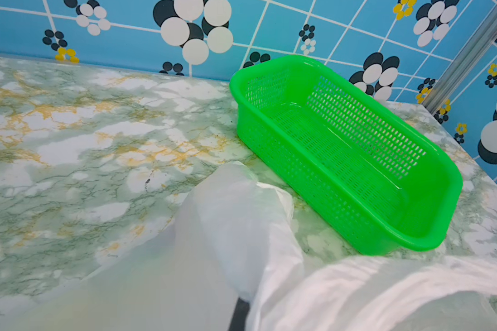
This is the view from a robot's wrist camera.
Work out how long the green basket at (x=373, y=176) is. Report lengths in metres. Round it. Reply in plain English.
The true length of the green basket at (x=373, y=176), not its pixel size, is 0.37 metres.
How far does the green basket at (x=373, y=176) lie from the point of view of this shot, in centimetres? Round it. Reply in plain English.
The z-distance from the camera to the green basket at (x=373, y=176) is 58 centimetres.
